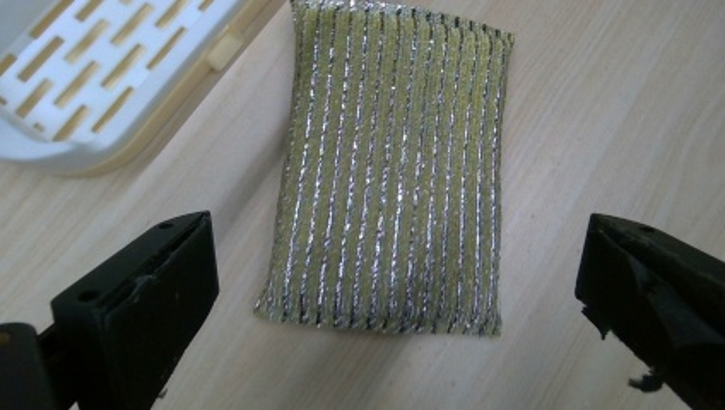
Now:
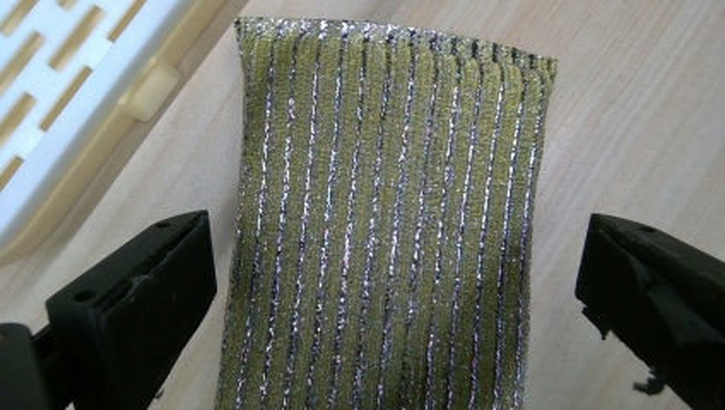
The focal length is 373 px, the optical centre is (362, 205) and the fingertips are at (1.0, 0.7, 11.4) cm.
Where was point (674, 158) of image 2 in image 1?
[601, 107]
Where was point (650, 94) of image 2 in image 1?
[582, 64]
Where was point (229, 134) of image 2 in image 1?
[280, 82]
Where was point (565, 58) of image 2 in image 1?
[521, 37]
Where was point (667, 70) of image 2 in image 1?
[594, 47]
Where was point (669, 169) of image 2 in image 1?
[598, 116]
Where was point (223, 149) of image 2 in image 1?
[275, 93]
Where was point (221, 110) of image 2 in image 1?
[274, 65]
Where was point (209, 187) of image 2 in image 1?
[264, 119]
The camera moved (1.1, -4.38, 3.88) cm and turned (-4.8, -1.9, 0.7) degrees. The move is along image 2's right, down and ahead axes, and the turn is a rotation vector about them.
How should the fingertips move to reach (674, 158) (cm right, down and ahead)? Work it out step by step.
Match in image 1: (601, 107)
Lens distortion: small
Without the rotation = (601, 107) rotated by (4.8, 1.9, -0.7) degrees = (624, 67)
Disparity in y = 67 − 158 = -91 px
Pixels from centre = 67 − 205 = -138 px
Depth = (focal length × move down − pixels from centre × move ahead) ÷ disparity = (373 × (-4.38) − (-138) × 3.88) ÷ (-91) = (-1633.74 − (-535.44)) ÷ (-91) = -1098.3 ÷ (-91) = 12.1 cm
Right of the camera ≈ 10.3 cm
Down from the camera ≈ -1.6 cm
From the fingertips = (right, down, depth) − fingertips = (10.3, -1.6, 12.1) − (1.0, 0.7, 11.4) = (9.3, -2.3, 0.7) cm
If I closed now, would that point be between the fingertips? no
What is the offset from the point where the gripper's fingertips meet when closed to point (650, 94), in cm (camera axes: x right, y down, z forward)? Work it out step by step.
Match in image 1: (582, 64)
Lens distortion: small
Without the rotation = (582, 64) rotated by (4.8, 1.9, -0.7) degrees = (606, 21)
Disparity in y = 21 − 94 = -73 px
Pixels from centre = 21 − 205 = -184 px
Depth = (focal length × move down − pixels from centre × move ahead) ÷ disparity = (373 × (-4.38) − (-184) × 3.88) ÷ (-73) = (-1633.74 − (-713.92)) ÷ (-73) = -919.82 ÷ (-73) = 12.6 cm
Right of the camera ≈ 9.9 cm
Down from the camera ≈ -3.8 cm
From the fingertips = (right, down, depth) − fingertips = (9.9, -3.8, 12.6) − (1.0, 0.7, 11.4) = (8.9, -4.5, 1.2) cm
If I closed now, would that point be between the fingertips? no
